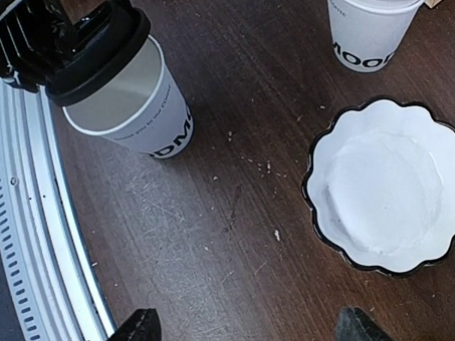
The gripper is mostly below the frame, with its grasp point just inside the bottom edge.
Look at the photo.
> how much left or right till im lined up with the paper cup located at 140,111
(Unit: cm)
7.0 centimetres to the left
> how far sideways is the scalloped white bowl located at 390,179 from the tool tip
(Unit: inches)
4.9 inches to the right
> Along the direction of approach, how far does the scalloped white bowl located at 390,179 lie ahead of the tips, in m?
0.177 metres
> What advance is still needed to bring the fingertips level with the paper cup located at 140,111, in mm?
148 millimetres
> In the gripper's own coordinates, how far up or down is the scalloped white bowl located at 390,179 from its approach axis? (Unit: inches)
1.9 inches down
